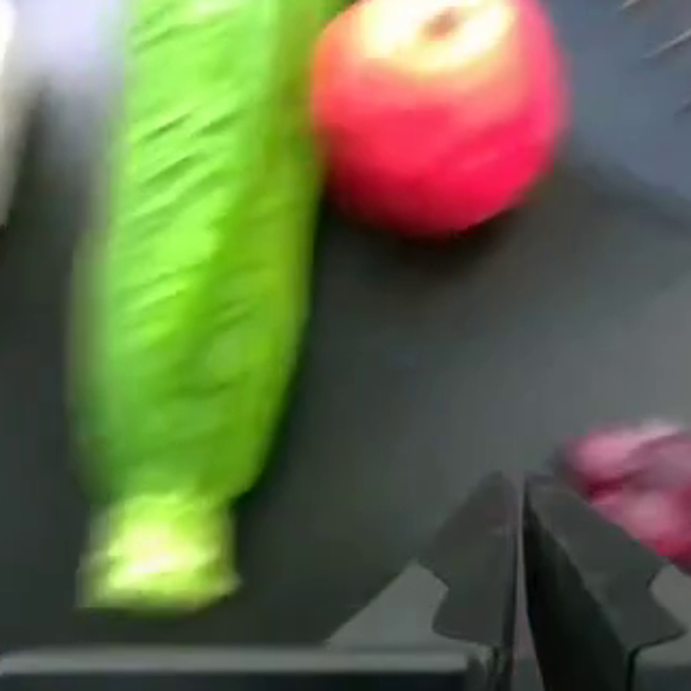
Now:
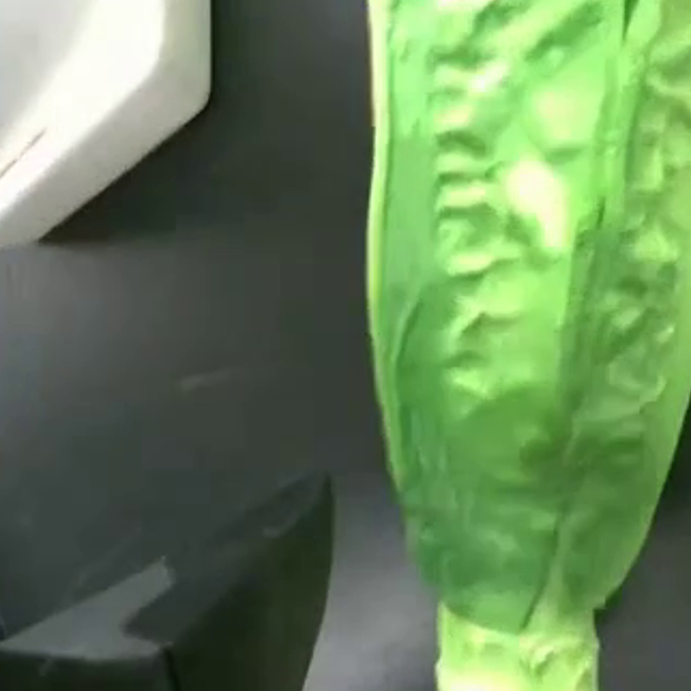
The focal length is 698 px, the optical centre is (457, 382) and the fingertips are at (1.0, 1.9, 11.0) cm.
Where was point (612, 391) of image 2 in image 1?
[225, 348]
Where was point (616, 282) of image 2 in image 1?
[235, 287]
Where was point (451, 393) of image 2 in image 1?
[135, 340]
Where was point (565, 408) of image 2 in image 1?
[199, 344]
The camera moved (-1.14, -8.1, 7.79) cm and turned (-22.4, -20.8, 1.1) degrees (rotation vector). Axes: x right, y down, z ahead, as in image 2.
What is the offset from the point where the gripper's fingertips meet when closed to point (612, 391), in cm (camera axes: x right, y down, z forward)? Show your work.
In image 1: (225, 348)
Lens distortion: small
With the camera's turn undone = (225, 348) rotated by (22.4, 20.8, -1.1) degrees = (477, 63)
Shift in y = 63 - 391 = -328 px
Pixels from centre = 63 - 382 = -319 px
Depth = (focal length × move down - pixels from centre × move ahead) / shift = (698 × (-8.1) - (-319) × 7.79) / (-328) = (-5653.8 - (-2485.01)) / (-328) = -3168.79 / (-328) = 9.7 cm
Right of the camera = (x - centre x) × depth / focal length = (612 - 457) × 9.7 / 698 = 2.2 cm
Down from the camera = (y - centre y) × depth / focal length = (391 - 382) × 9.7 / 698 = 0.1 cm
Offset = (right, down, depth) - fingertips = (2.2, 0.1, 9.7) - (1.0, 1.9, 11.0) = (1.2, -1.8, -1.3) cm
Between the fingers? no
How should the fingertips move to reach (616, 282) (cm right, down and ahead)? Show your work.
In image 1: (235, 287)
Lens distortion: small
With the camera's turn undone = (235, 287) rotated by (22.4, 20.8, -1.1) degrees = (482, -10)
Shift in y = -10 - 282 = -292 px
Pixels from centre = -10 - 382 = -392 px
Depth = (focal length × move down - pixels from centre × move ahead) / shift = (698 × (-8.1) - (-392) × 7.79) / (-292) = (-5653.8 - (-3053.68)) / (-292) = -2600.12 / (-292) = 8.9 cm
Right of the camera = (x - centre x) × depth / focal length = (616 - 457) × 8.9 / 698 = 2.0 cm
Down from the camera = (y - centre y) × depth / focal length = (282 - 382) × 8.9 / 698 = -1.3 cm
Offset = (right, down, depth) - fingertips = (2.0, -1.3, 8.9) - (1.0, 1.9, 11.0) = (1.0, -3.2, -2.1) cm
Between the fingers? no
